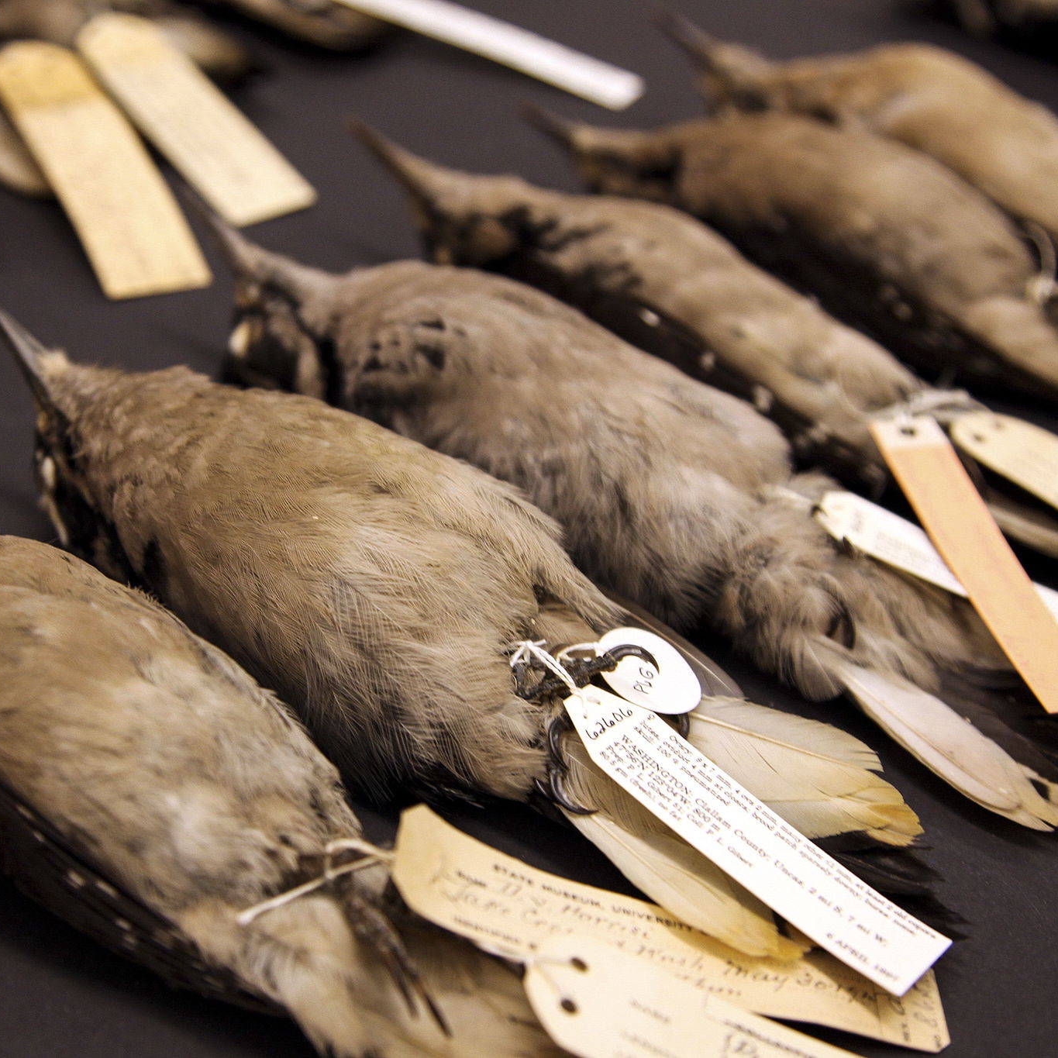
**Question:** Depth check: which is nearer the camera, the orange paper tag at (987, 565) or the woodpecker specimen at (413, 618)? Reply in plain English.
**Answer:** The nearer one is the woodpecker specimen.

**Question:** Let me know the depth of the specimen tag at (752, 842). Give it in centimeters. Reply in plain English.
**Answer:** Estimated at 22.6 cm.

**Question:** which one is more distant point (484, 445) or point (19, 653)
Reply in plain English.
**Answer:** Point (484, 445), it's more distant.

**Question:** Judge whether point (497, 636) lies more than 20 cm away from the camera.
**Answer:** Yep

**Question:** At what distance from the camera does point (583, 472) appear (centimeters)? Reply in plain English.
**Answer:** 28.0 cm, roughly.

